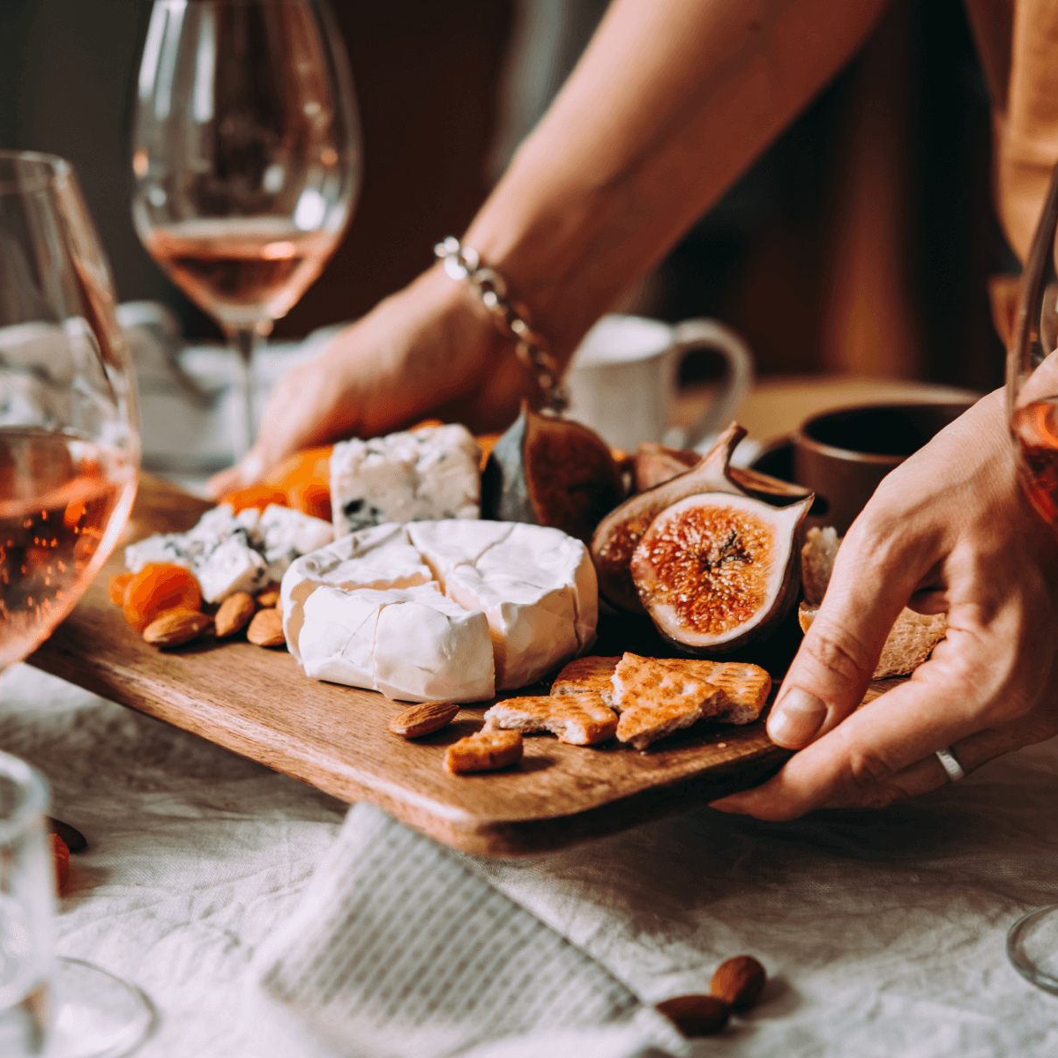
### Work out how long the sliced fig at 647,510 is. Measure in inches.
2.7 in

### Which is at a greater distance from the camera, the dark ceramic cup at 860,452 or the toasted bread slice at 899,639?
The dark ceramic cup

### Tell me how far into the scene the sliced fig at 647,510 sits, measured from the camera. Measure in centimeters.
67.2 cm

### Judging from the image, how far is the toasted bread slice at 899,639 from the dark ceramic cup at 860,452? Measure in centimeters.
13.7 cm

